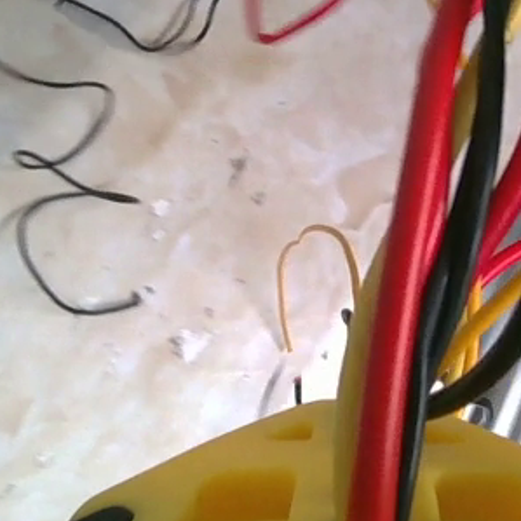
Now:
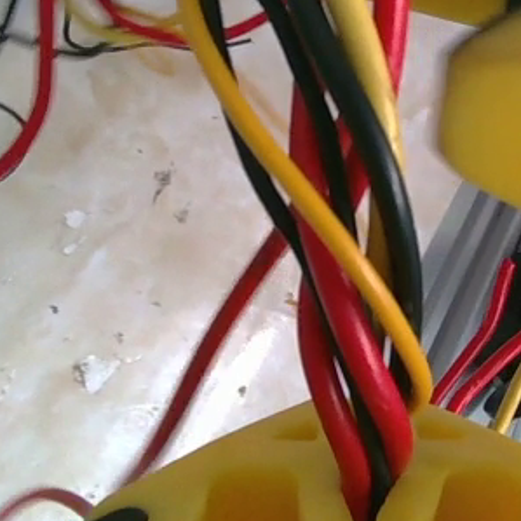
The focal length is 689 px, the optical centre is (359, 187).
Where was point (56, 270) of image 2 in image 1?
[148, 255]
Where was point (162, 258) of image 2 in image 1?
[243, 238]
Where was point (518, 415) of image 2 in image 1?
out of view
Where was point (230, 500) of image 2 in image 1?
on the gripper
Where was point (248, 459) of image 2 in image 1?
on the gripper
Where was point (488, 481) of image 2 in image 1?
on the gripper
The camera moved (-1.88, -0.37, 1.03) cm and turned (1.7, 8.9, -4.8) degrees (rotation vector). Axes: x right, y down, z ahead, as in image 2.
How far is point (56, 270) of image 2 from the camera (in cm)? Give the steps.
Match in image 1: (148, 255)
Lens distortion: small
Corrected for the turn = (148, 255) rotated by (-1.7, -8.9, 4.8) degrees = (17, 257)
Shift in x = 17 - 56 = -39 px
Pixels from centre = 17 - 359 = -342 px
Depth = (focal length * move right - pixels from centre * move ahead) / shift = (689 * (-1.88) - (-342) * 1.03) / (-39) = (-1295.32 - (-352.26)) / (-39) = -943.06 / (-39) = 24.2 cm
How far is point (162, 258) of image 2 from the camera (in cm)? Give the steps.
Match in image 1: (243, 238)
Lens distortion: small
Corrected for the turn = (243, 238) rotated by (-1.7, -8.9, 4.8) degrees = (124, 246)
Shift in x = 124 - 162 = -38 px
Pixels from centre = 124 - 359 = -235 px
Depth = (focal length * move right - pixels from centre * move ahead) / shift = (689 * (-1.88) - (-235) * 1.03) / (-38) = (-1295.32 - (-242.05)) / (-38) = -1053.27 / (-38) = 27.7 cm
